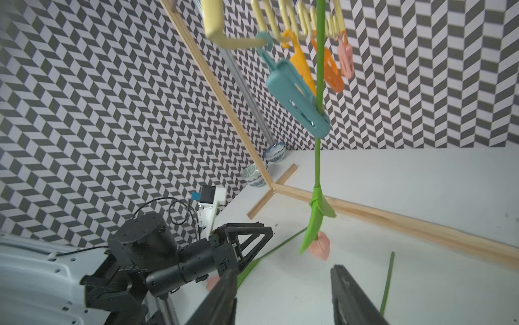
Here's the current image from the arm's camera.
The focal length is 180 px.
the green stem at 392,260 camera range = 13.2 inches
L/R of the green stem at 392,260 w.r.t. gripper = right
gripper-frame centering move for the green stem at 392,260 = 8.6 inches right, 7.9 inches down
